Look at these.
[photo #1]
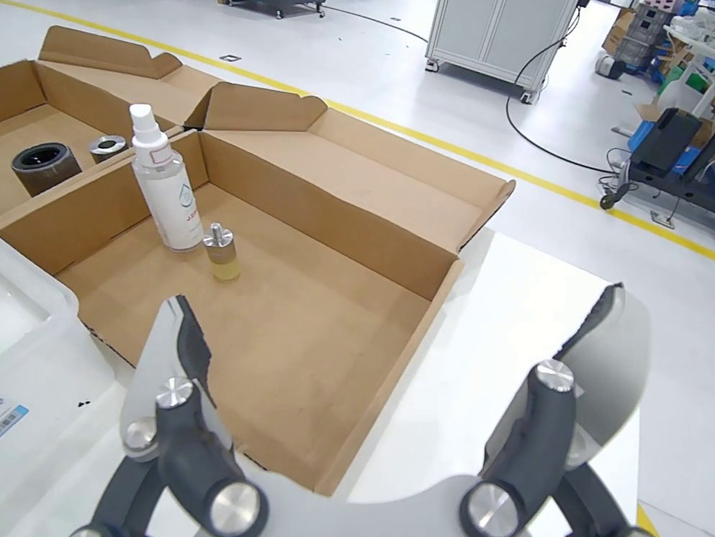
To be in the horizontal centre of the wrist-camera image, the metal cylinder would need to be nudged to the right.
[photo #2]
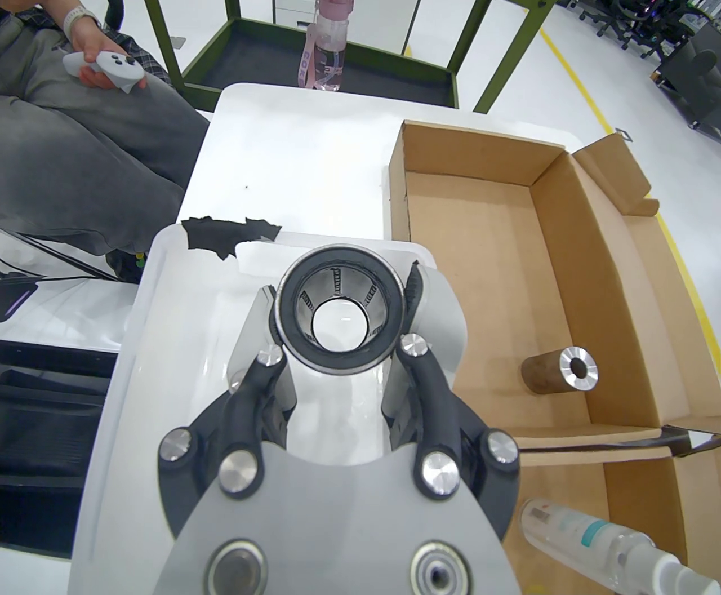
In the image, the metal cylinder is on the right.
